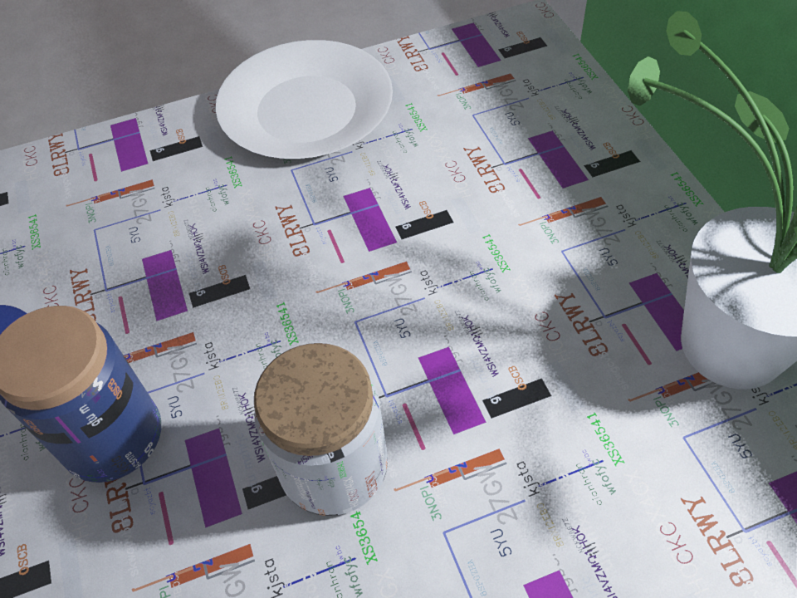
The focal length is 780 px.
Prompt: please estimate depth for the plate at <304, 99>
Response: 0.815 metres

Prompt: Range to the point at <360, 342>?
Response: 0.643 metres

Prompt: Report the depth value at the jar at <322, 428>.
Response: 0.474 metres

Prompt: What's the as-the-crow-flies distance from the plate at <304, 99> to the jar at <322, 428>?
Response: 0.447 metres

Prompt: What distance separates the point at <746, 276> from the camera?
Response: 0.537 metres

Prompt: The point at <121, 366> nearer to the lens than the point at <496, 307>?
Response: yes

